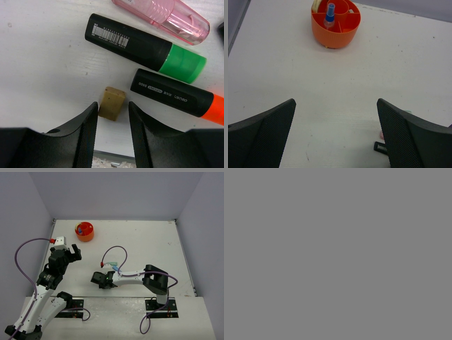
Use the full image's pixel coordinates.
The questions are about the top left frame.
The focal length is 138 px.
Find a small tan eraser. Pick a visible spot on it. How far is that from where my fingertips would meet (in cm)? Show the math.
Where the fingertips would meet: at (113, 102), depth ≈ 14.9 cm
Small tan eraser: at (111, 103), depth ≈ 14.0 cm
Ahead = object depth − fingertip depth = 14.0 − 14.9 = -0.9 cm
Right of the fingertips ≈ -0.2 cm
Down from the fingertips ≈ 0.0 cm
Distance = √(ahead² + right² + down²) = √((-0.9)² + (-0.2)² + 0.0²) = 0.9 cm
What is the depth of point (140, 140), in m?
0.083
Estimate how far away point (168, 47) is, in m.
0.112
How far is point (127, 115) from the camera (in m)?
0.157
